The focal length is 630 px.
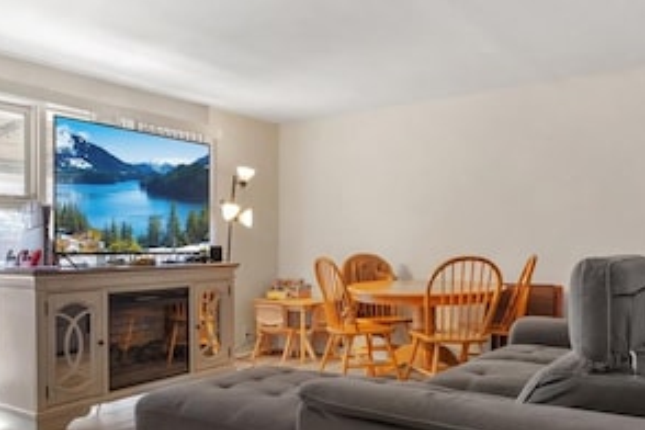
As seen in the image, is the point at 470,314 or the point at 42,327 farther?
the point at 470,314

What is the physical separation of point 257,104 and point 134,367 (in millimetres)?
2666

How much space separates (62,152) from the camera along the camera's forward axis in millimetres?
3902

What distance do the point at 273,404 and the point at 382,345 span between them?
354cm

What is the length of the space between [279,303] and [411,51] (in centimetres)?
243

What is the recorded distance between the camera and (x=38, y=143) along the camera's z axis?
3.97 metres

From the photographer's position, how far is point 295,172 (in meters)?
6.42

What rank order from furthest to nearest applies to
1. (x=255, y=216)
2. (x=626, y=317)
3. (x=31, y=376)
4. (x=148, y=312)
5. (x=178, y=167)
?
(x=255, y=216)
(x=178, y=167)
(x=148, y=312)
(x=31, y=376)
(x=626, y=317)

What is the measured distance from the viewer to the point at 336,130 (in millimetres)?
6219

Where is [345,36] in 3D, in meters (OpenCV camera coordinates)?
(0.10, -1.05, 3.92)

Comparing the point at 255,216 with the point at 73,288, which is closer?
the point at 73,288

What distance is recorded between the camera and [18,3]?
306cm

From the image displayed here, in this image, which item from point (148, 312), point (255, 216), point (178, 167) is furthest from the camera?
point (255, 216)

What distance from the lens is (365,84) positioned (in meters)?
5.10

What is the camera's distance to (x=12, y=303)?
3.30m

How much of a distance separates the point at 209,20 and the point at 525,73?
101 inches

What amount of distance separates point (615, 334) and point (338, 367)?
359 centimetres

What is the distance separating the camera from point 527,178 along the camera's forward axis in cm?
538

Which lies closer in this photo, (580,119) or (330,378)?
(330,378)

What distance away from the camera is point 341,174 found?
6179mm

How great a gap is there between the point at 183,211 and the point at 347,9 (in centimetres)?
214

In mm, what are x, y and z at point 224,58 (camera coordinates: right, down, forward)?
(-663, -1023, 4192)

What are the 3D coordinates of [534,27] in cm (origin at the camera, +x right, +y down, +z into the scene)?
(116, -106, 401)
